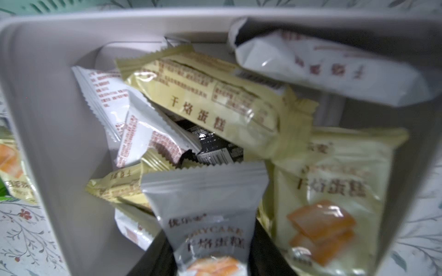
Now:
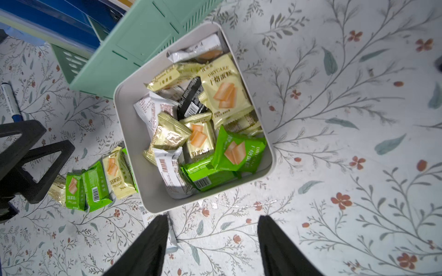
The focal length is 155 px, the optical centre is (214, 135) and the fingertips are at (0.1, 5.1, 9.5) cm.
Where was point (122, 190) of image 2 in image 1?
[32, 200]
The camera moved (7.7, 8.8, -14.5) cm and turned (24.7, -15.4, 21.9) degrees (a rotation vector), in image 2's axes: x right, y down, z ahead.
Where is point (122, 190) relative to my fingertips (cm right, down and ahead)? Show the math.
Match in image 1: (32, 200)
Lens distortion: small
Without the rotation = (32, 200) rotated by (-24.7, 15.4, -21.9) degrees = (110, 343)
Disparity in y = 343 - 190 = 153 px
Pixels from centre = 343 - 135 = 208 px
Depth = (focal length × move down - pixels from centre × move ahead) / disparity = (155 × 8.8 - 208 × (-14.5)) / 153 = (1364 - (-3016)) / 153 = 4380 / 153 = 28.6 cm
Right of the camera ≈ -16.9 cm
Down from the camera ≈ 9.5 cm
From the fingertips = (right, down, depth) - fingertips = (-16.9, 9.5, 28.6) - (0.1, 5.1, 9.5) = (-17.0, 4.4, 19.1) cm
Between the fingers? no
